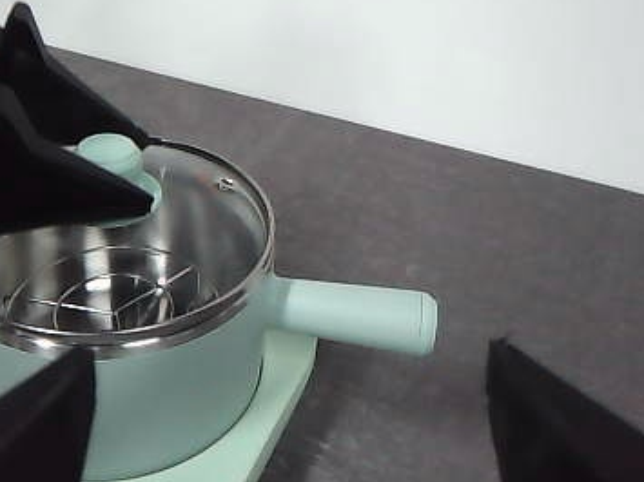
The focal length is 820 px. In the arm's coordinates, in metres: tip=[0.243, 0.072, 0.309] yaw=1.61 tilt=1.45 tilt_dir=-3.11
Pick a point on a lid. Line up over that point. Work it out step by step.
Lid: pixel (169, 272)
Spot straight below the gripper: below the picture
Error right in the picture ~ -0.058 m
Error up in the picture ~ 0.275 m
Picture right, in the arm's axes = (cos(yaw), sin(yaw)) = (cos(1.61), sin(1.61)) = (-0.039, 0.999)
Picture up, in the arm's axes = (-sin(yaw), cos(yaw)) = (-0.999, -0.039)
Move = error right * picture right + error up * picture up = -0.058 * (-0.039, 0.999) + 0.275 * (-0.999, -0.039) = (-0.272, -0.069) m
Goal = tip + move = (0.243, 0.072) + (-0.272, -0.069) = (-0.029, 0.003) m
Distance to move = sqrt((-0.272)**2 + (-0.069)**2) = 0.281 m
Already lined up (within 0.02 m)? 0.281 >= 0.02, so no
